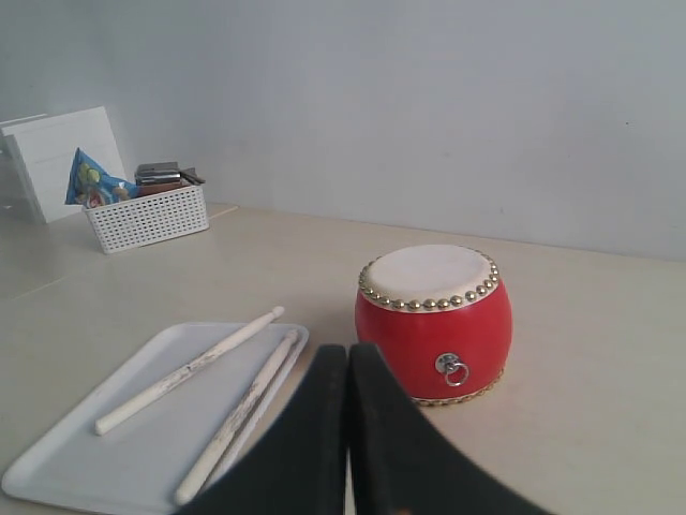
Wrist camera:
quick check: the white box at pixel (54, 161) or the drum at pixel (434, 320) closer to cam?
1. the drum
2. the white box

1. the drum

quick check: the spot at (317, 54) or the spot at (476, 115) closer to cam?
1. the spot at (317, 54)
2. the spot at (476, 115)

2. the spot at (476, 115)

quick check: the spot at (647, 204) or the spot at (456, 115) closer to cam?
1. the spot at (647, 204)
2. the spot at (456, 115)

1. the spot at (647, 204)

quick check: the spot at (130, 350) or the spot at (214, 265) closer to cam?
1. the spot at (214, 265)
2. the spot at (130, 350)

2. the spot at (130, 350)

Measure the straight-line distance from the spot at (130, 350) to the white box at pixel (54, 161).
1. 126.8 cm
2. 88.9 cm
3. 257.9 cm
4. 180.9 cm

2. 88.9 cm

